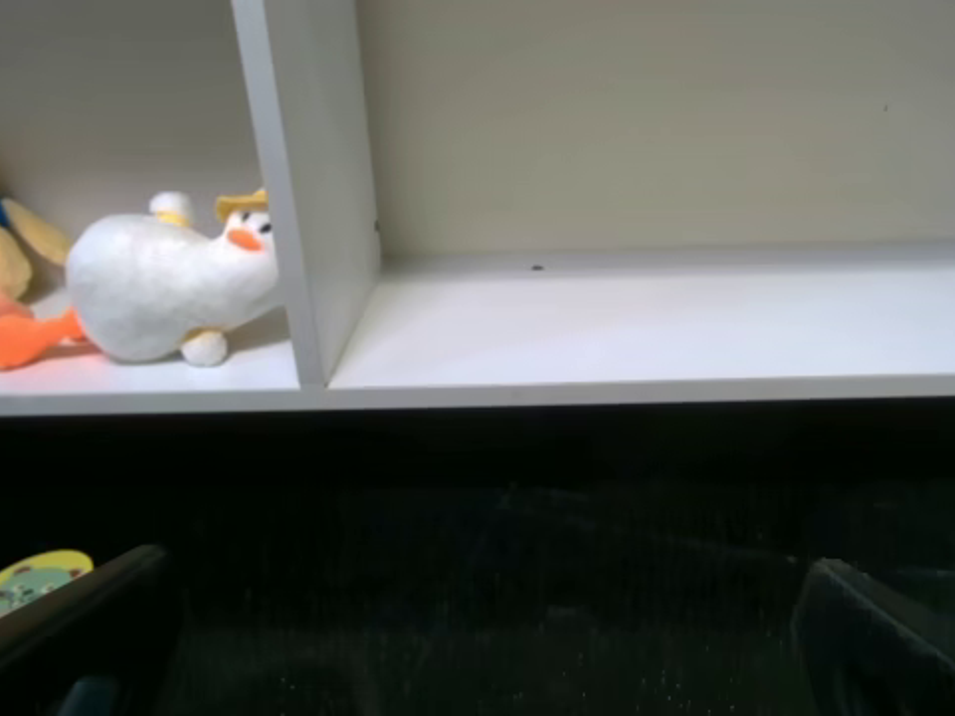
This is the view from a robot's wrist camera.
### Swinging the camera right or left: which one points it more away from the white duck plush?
Right.

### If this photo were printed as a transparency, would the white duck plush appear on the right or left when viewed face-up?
Left.

